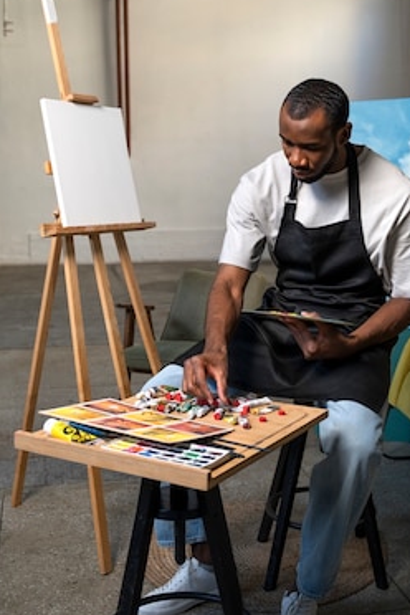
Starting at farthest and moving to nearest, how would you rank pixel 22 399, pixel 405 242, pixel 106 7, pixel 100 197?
pixel 106 7
pixel 22 399
pixel 100 197
pixel 405 242

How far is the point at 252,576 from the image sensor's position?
8.45ft

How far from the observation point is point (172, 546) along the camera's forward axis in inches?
99.1

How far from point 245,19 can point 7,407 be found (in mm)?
6047

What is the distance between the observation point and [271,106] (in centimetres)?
938

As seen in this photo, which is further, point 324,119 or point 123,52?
point 123,52

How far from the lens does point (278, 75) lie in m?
9.32

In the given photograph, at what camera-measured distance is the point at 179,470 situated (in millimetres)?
1641

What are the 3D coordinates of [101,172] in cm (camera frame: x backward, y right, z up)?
(-297, -33, 43)

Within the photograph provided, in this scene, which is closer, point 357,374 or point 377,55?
point 357,374

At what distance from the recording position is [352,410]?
83.3 inches

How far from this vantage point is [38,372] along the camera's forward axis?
2908 mm

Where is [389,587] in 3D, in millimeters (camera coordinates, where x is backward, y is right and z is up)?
(-2512, 496, -752)

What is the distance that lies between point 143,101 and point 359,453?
7.57 m

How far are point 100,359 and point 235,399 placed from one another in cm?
326

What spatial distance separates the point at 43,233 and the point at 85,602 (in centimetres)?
101

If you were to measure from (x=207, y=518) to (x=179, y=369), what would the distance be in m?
0.60

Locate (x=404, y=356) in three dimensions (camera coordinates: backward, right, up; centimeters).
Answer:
(-308, 67, -16)

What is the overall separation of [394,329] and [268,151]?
7.33 metres

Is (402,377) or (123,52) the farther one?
(123,52)

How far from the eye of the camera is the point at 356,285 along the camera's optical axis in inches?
92.2

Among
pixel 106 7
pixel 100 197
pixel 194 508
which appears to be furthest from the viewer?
pixel 106 7

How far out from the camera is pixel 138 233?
9291 mm
